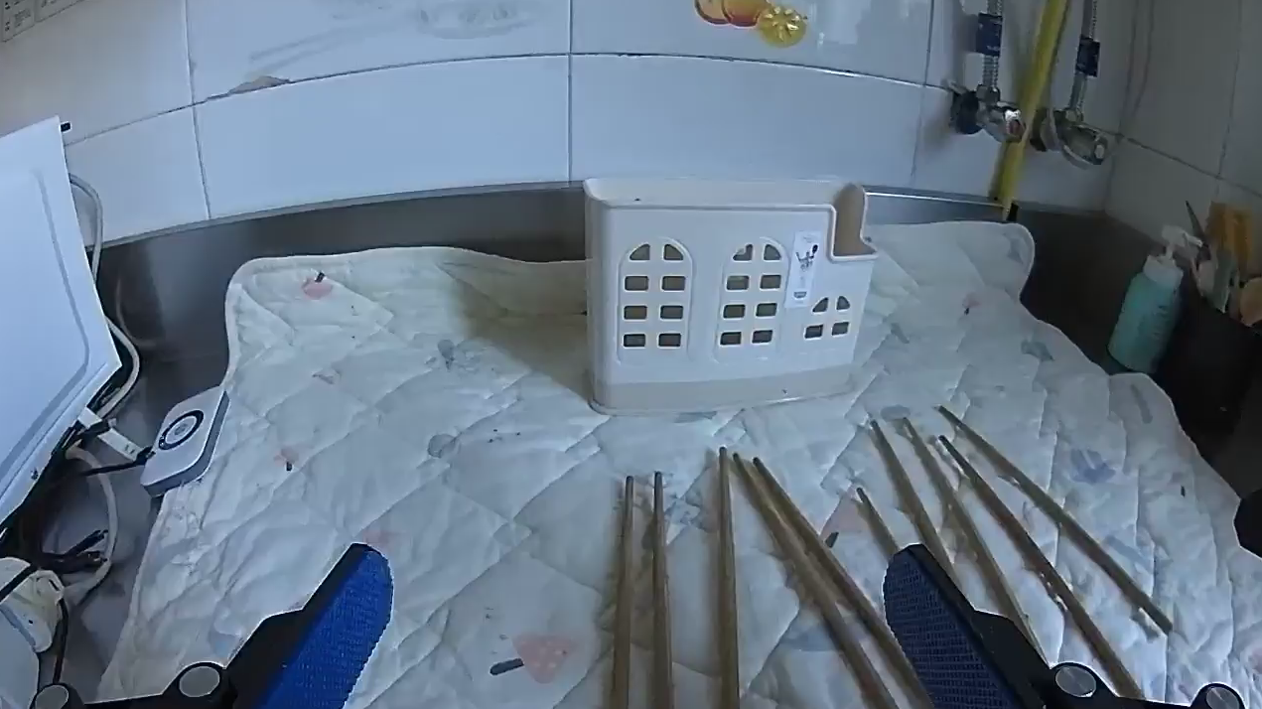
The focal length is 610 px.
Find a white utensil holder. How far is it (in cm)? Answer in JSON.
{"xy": [723, 293], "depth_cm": 37.2}
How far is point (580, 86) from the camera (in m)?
0.453
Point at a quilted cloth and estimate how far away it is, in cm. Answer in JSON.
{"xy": [409, 410], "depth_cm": 39.7}
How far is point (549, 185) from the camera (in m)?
0.483
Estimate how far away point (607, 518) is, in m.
0.321
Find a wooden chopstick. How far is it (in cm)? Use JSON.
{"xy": [811, 580], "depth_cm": 28.3}
